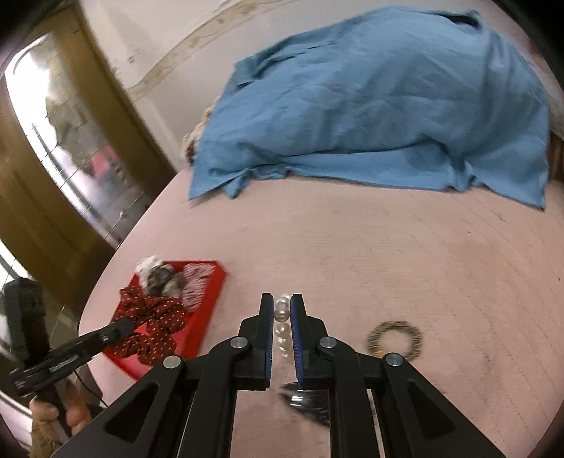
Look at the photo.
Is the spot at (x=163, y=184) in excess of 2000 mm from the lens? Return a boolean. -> false
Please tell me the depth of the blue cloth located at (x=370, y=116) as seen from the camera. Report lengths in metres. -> Around 0.341 m.
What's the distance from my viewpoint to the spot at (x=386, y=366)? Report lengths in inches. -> Maybe 2.4 in.
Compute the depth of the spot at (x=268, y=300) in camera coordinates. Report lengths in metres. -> 0.111 m, roughly.
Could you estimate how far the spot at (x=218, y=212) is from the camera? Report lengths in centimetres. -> Approximately 50.9 cm.
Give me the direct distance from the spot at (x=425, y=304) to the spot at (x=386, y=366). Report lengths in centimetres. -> Close to 21.1 cm.
